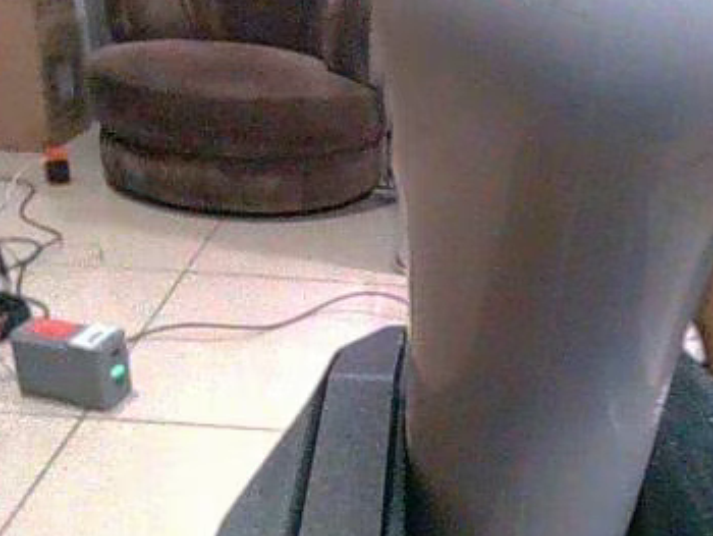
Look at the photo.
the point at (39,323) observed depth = 123 cm
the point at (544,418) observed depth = 6 cm
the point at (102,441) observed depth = 113 cm
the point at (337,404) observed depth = 7 cm
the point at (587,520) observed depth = 6 cm
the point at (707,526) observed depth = 6 cm
